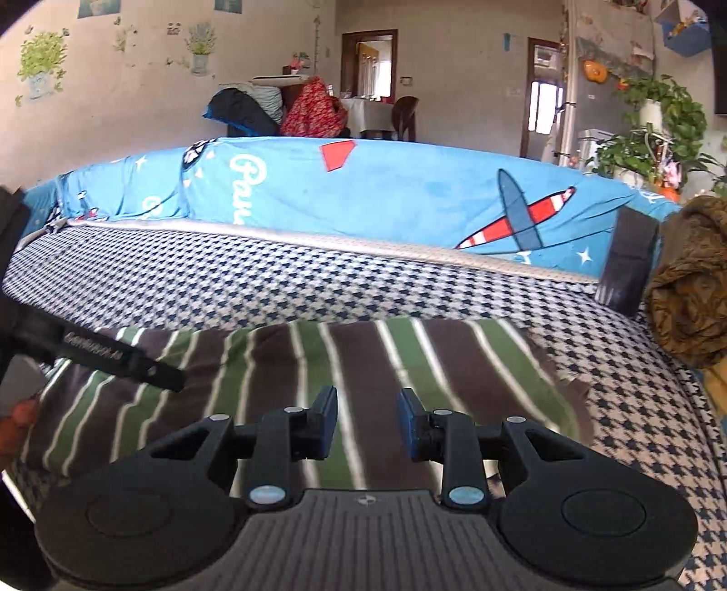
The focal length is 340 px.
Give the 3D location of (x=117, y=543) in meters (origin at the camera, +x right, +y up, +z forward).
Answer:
(-0.041, -0.037, 0.034)

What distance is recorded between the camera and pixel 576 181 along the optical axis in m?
0.411

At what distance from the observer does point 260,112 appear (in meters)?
1.804

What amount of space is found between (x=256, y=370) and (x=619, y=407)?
32.4 centimetres

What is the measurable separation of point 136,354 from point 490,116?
4.404 m

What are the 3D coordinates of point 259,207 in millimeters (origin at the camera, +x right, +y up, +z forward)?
(-192, 195, 568)

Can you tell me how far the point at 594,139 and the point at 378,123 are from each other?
156.6cm

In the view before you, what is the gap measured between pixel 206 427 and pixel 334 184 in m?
0.504

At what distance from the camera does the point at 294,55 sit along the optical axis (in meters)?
2.490

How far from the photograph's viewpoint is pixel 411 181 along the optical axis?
1.598 feet

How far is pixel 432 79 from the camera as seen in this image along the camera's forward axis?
345.7cm

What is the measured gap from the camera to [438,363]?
0.861 feet

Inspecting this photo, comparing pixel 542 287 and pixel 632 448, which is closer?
pixel 632 448

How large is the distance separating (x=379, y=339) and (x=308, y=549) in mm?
247

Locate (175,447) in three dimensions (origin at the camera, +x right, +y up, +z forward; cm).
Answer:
(-4.7, -3.3, 7.0)

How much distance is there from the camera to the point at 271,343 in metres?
0.285

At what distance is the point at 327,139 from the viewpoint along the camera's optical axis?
52.5 cm

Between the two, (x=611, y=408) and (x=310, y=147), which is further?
(x=310, y=147)

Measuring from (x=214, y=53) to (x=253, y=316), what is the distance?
2.579 m

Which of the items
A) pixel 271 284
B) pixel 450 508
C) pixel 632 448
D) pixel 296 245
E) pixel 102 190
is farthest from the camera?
pixel 102 190

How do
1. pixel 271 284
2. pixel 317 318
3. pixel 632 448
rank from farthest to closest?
1. pixel 271 284
2. pixel 317 318
3. pixel 632 448

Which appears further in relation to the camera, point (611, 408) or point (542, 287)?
point (542, 287)

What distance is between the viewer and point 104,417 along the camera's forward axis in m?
0.211
